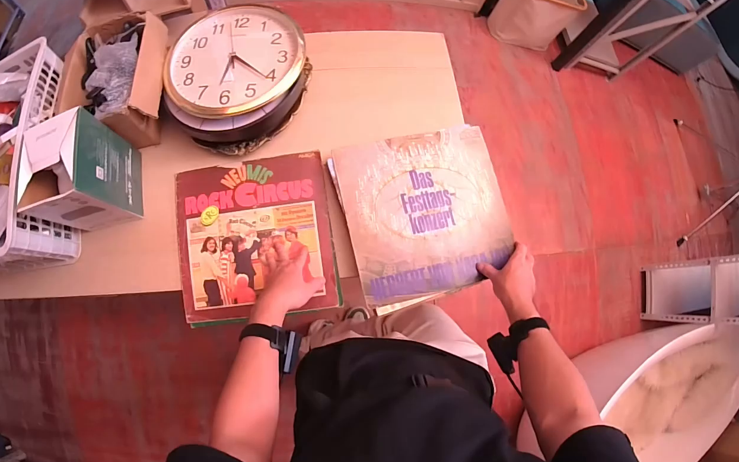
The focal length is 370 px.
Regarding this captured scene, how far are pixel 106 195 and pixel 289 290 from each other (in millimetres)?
376

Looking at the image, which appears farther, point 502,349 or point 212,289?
point 212,289

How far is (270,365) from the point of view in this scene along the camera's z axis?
463 millimetres

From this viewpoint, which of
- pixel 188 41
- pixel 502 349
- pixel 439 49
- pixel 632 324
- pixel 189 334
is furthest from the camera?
pixel 632 324

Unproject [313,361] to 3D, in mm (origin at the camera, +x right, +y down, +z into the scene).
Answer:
(-94, 219, 583)

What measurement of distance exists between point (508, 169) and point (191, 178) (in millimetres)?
1384

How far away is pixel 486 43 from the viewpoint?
166.4 centimetres

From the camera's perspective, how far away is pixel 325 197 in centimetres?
71.9

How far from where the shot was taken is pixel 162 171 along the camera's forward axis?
68.9cm

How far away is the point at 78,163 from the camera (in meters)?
0.434

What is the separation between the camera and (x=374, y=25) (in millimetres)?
1629

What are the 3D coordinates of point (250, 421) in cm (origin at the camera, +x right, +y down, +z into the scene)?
(-13.9, 22.3, 37.2)

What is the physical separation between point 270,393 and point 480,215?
19.90 inches

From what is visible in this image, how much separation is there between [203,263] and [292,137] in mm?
309

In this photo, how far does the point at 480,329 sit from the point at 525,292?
0.933 meters

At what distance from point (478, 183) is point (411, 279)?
238mm

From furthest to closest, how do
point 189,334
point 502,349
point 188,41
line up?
point 189,334
point 188,41
point 502,349

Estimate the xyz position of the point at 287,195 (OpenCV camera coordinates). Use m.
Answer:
(-0.161, -0.072, 0.711)

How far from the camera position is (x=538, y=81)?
1.657 metres

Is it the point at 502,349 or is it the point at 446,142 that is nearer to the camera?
the point at 502,349

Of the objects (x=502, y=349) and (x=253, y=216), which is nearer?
(x=502, y=349)

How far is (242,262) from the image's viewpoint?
679 mm

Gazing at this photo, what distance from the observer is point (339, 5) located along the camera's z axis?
5.199ft
